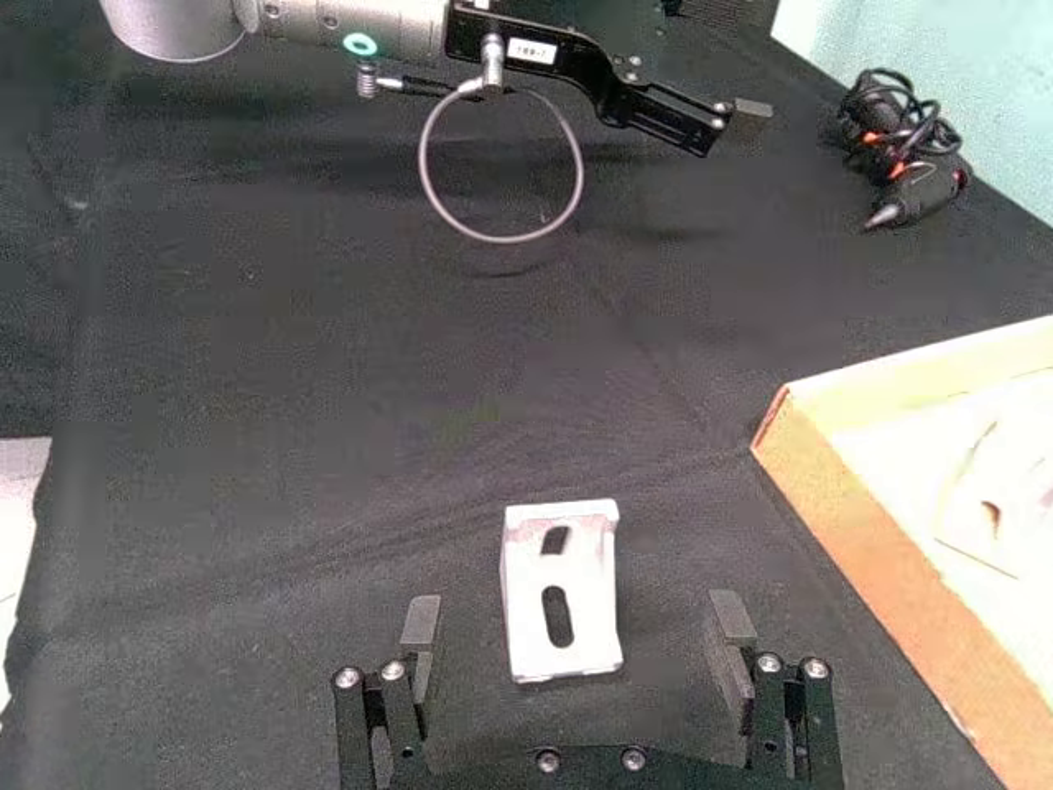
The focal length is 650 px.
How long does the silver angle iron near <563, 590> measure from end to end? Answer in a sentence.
Measured end to end, the silver angle iron near <563, 590> is approximately 5.5 cm.

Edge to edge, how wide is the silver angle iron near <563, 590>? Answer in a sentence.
The silver angle iron near <563, 590> is approximately 3.8 cm in width.

